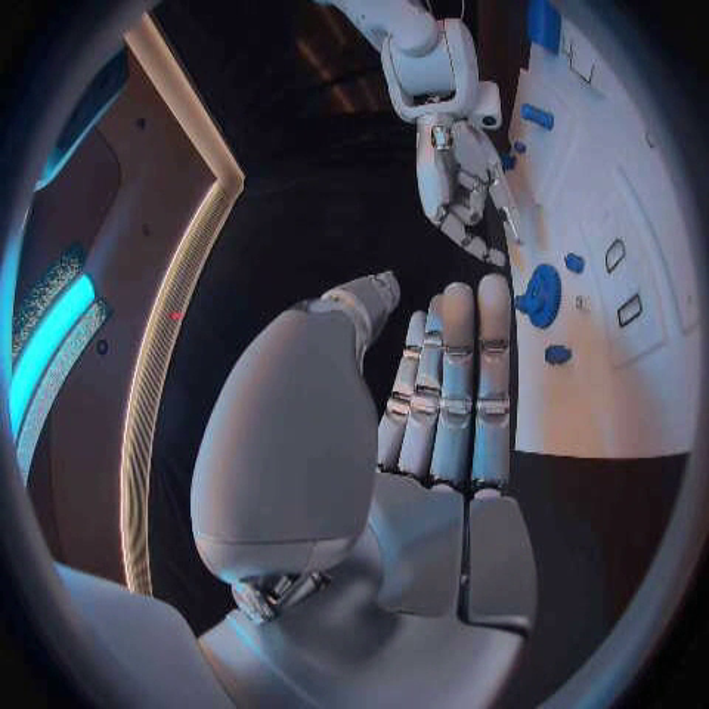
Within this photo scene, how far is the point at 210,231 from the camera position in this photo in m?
1.21

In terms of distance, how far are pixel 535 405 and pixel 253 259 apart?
1.28m

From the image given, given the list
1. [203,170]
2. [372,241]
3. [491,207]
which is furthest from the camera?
[203,170]

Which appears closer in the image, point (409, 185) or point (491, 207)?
point (491, 207)

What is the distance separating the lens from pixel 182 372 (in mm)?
996

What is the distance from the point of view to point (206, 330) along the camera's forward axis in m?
1.01

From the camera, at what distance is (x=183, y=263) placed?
106.2cm

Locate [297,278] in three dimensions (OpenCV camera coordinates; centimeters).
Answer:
(-27.8, -28.9, 88.9)

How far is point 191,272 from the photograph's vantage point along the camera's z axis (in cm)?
110.9

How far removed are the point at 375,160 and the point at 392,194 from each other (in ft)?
1.02

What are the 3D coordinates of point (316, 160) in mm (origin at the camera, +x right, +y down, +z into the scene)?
(-282, -1096, 1138)

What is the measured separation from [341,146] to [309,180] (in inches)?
12.97

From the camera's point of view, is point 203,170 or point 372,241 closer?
point 372,241

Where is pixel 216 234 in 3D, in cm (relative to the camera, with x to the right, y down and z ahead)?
(-112.3, -77.6, 125.7)

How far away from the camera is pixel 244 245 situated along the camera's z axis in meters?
1.10

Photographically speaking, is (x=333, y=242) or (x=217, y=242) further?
(x=217, y=242)

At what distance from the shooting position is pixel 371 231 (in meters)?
0.84

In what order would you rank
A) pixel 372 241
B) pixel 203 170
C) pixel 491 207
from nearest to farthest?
pixel 491 207
pixel 372 241
pixel 203 170

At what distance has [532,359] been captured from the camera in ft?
0.65

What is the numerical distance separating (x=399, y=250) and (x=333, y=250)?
0.30 metres

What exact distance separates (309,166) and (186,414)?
4.964 feet

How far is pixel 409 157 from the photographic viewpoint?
0.92 m

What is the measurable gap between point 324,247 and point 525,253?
2.756 feet
